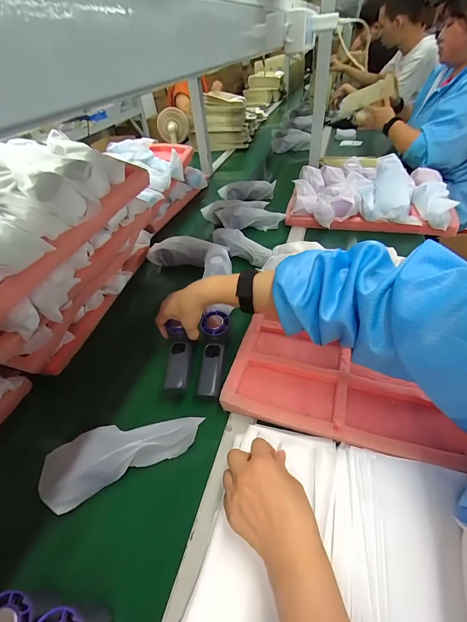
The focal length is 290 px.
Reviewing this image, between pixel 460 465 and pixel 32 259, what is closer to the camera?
pixel 460 465

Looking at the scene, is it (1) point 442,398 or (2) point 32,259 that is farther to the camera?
(2) point 32,259

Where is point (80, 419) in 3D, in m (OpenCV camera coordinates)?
(-0.356, 0.253, 0.682)

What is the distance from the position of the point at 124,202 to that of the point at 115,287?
0.183 metres

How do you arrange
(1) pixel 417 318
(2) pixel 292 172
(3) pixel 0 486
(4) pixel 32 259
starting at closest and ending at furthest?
(1) pixel 417 318
(4) pixel 32 259
(3) pixel 0 486
(2) pixel 292 172

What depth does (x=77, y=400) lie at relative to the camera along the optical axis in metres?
0.684

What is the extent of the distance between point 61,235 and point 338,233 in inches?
26.72

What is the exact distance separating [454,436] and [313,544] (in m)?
0.248

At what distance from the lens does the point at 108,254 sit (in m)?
0.593

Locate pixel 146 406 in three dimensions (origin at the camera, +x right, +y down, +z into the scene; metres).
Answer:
(-0.222, 0.244, 0.751)

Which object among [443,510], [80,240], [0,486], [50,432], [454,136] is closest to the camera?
[443,510]

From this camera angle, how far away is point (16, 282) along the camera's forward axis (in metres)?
0.416

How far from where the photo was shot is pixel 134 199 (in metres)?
0.609

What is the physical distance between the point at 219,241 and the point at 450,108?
0.969m

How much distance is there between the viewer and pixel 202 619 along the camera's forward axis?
0.901ft

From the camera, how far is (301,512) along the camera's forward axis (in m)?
0.277

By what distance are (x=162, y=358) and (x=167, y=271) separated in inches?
9.02

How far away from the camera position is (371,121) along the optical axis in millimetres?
1259

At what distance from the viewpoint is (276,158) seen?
4.735ft

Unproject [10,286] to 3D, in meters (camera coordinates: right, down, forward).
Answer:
(-0.311, -0.034, 0.409)

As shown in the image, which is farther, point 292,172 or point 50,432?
point 292,172

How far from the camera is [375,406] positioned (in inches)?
16.57

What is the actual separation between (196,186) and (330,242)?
537mm
